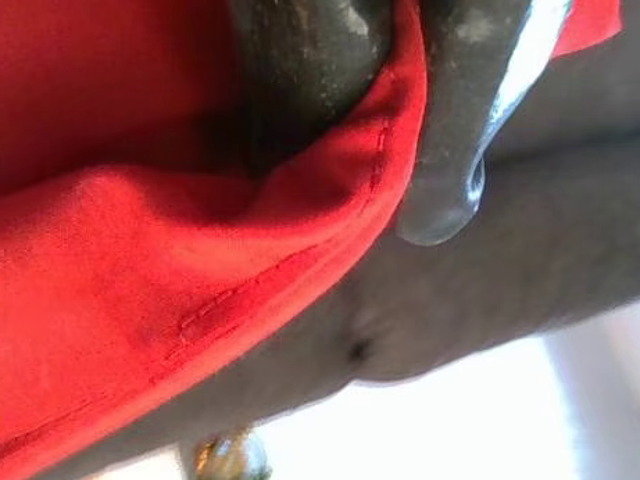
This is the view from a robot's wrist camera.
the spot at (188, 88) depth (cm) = 7
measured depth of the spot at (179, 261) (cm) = 6
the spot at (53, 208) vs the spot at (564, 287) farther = spot at (564, 287)
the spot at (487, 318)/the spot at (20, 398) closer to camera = spot at (20, 398)
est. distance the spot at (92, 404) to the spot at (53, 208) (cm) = 2
